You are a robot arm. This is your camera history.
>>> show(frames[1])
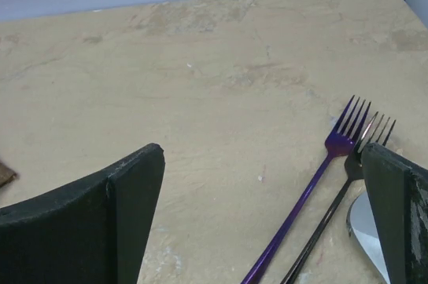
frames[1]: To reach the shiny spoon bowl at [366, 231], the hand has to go right.
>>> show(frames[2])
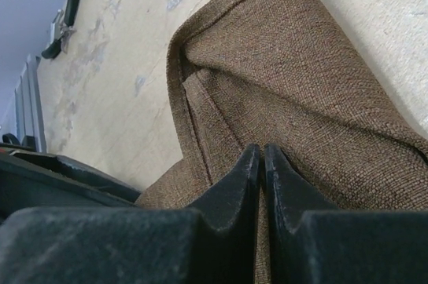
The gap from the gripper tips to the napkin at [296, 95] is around 1.2 in.
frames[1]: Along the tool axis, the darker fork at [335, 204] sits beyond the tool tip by 1.0 in.
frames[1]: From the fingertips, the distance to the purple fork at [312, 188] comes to 5.1 in.
